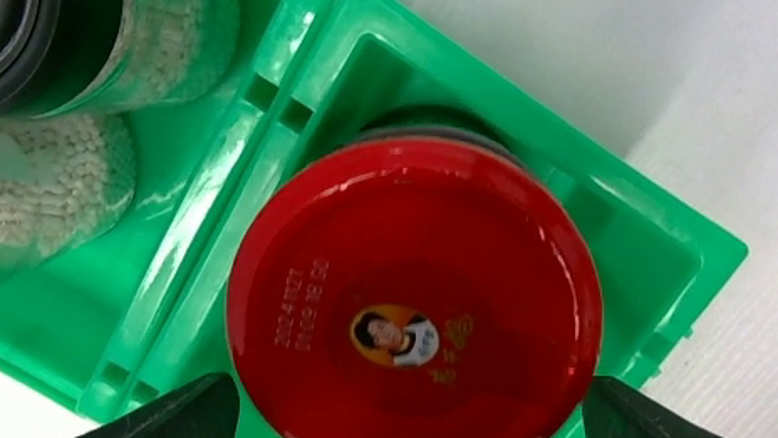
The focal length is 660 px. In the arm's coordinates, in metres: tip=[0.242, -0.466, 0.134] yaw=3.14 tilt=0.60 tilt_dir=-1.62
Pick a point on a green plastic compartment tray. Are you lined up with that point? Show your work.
Green plastic compartment tray: at (376, 59)
Where the gripper would land if lowered straight down: (410, 387)
Error right in the picture ≈ -0.008 m
Error up in the picture ≈ 0.072 m
Picture right, in the arm's axes = (cos(yaw), sin(yaw)) = (cos(3.14), sin(3.14)) = (-1.000, 0.002)
Picture up, in the arm's axes = (-sin(yaw), cos(yaw)) = (-0.002, -1.000)
Move = error right · picture right + error up · picture up = -0.008 · (-1.000, 0.002) + 0.072 · (-0.002, -1.000) = (0.008, -0.072) m
Goal = tip + move = (0.242, -0.466) + (0.008, -0.072) = (0.250, -0.538) m
Length of the move = √(0.008² + (-0.072)²) = 0.072 m
Lined up (within 0.02 m)? 0.072 ≥ 0.02, so no
